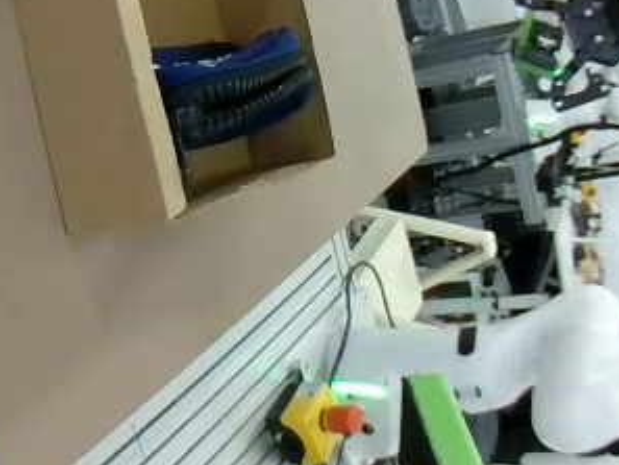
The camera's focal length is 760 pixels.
What depth does the camera see the surface at (324, 49) at in m? Number only.
0.82
Which lies at the greater depth: the surface at (296, 386) or the surface at (522, 230)?
surface at (522, 230)
how far apart the surface at (522, 230) and the surface at (517, 134)
Answer in m. Number only.
0.38
Compare the depth of the surface at (455, 203) and the surface at (367, 272); which is closer to the camera?
surface at (367, 272)
